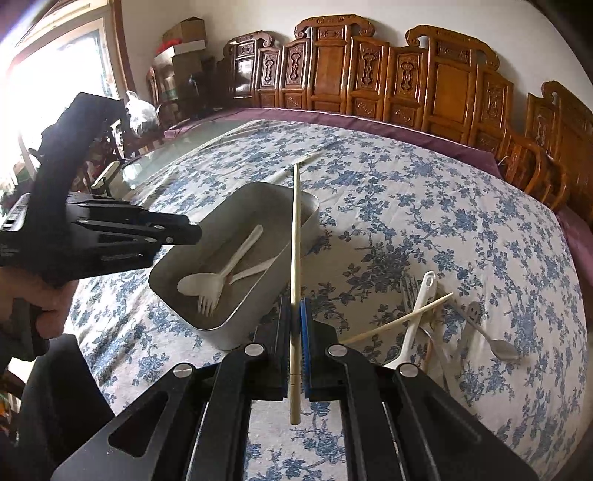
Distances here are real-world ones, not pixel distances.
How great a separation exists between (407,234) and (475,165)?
0.759 m

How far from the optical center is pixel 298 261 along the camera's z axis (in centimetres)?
14.1

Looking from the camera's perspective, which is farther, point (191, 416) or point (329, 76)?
point (329, 76)

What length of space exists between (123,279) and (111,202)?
0.186 meters

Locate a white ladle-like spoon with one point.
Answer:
[411,329]

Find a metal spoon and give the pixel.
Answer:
(500, 348)

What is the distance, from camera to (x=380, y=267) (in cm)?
26.5

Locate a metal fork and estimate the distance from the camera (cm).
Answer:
(408, 289), 24.0 cm

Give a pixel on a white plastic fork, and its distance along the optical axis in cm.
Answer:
[237, 276], 26.7 cm

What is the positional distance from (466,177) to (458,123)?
0.735 metres

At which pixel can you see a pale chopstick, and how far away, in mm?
[295, 237], 149 mm

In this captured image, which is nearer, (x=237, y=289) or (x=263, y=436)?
(x=263, y=436)

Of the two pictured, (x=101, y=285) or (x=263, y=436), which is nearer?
(x=263, y=436)

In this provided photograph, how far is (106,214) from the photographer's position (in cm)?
14.5

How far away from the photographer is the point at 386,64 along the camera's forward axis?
840mm

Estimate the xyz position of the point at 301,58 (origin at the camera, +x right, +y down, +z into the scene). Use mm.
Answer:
(37, -1209, 1065)

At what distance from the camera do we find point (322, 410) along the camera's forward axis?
16.4cm

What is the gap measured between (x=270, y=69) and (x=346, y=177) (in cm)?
139.9

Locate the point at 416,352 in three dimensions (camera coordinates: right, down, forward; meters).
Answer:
(0.121, 0.102, 0.189)

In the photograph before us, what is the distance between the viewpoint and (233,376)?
64 millimetres

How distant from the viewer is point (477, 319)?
0.648 ft

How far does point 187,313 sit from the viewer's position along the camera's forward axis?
23.2cm
